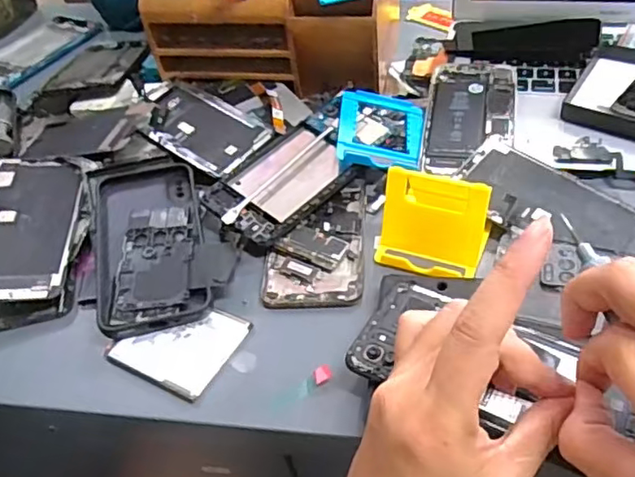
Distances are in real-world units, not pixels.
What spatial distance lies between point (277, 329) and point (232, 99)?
24.0 centimetres

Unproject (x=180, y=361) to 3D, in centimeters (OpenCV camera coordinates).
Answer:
(-8.5, 7.7, 38.2)

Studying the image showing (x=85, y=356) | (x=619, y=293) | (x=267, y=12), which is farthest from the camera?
(x=267, y=12)

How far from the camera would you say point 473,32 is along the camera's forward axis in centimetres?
63.4

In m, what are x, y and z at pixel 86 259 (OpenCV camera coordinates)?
(-0.166, 0.015, 0.448)

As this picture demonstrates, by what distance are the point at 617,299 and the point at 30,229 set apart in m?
0.41

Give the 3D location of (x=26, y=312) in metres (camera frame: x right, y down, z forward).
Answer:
(-0.200, 0.051, 0.431)

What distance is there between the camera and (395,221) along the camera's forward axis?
41.7 centimetres

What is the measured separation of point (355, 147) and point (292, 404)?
211 mm

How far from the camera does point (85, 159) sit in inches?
20.18

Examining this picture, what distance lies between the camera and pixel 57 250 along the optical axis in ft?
1.48

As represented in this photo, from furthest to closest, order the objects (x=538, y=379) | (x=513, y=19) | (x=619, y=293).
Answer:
(x=513, y=19) → (x=538, y=379) → (x=619, y=293)

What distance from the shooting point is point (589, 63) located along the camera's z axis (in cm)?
52.3

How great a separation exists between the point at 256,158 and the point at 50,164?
0.571 feet

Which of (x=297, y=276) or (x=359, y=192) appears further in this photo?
(x=359, y=192)

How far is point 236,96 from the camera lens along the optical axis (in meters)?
0.55

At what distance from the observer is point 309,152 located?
487mm

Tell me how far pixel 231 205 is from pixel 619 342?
11.72 inches

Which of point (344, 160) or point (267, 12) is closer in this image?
point (344, 160)

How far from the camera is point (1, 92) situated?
2.049ft

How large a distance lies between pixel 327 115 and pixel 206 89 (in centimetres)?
12.5

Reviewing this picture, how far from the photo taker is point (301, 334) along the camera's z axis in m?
0.39

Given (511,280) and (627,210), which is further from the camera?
(627,210)
